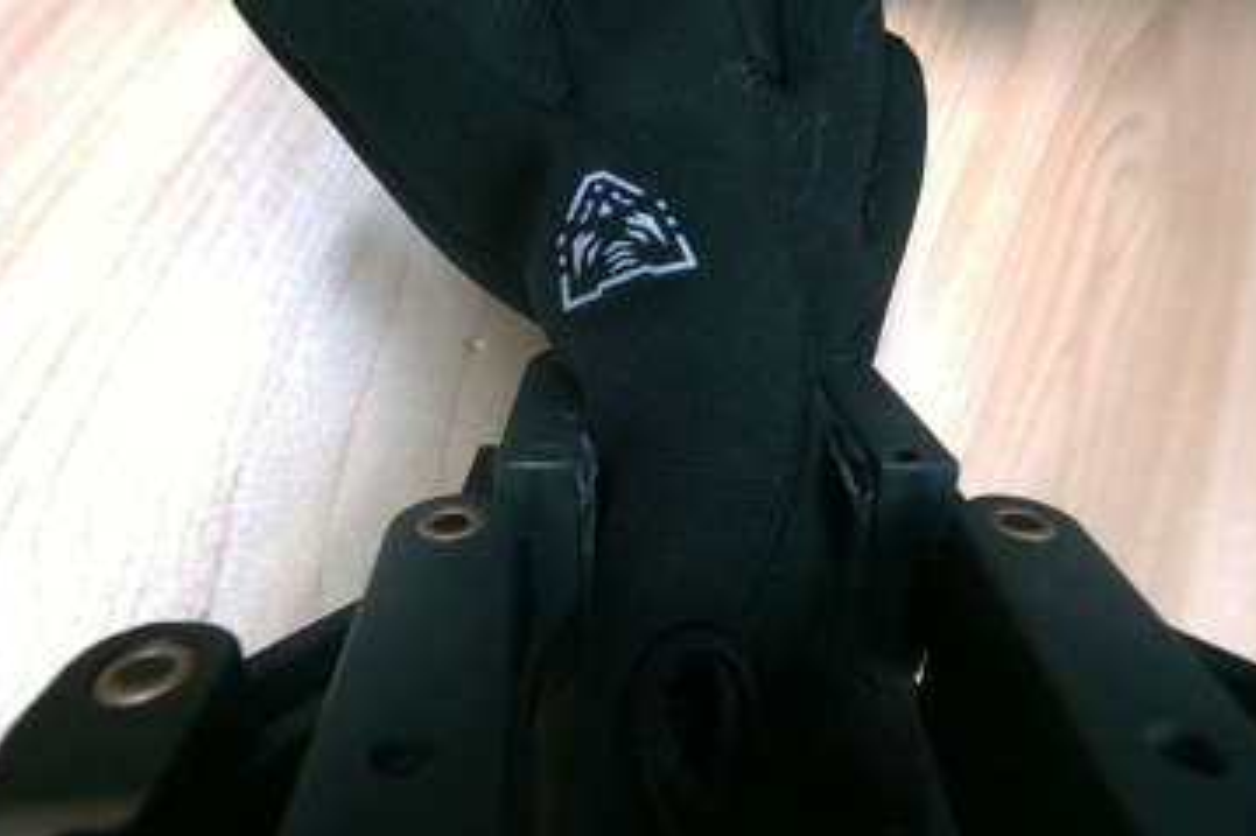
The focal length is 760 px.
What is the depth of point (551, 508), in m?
0.08
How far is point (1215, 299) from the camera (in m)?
0.18
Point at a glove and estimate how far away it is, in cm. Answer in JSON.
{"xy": [645, 155], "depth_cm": 9.3}
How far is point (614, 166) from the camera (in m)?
0.09
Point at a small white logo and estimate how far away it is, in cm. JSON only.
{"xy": [621, 243], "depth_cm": 9.1}
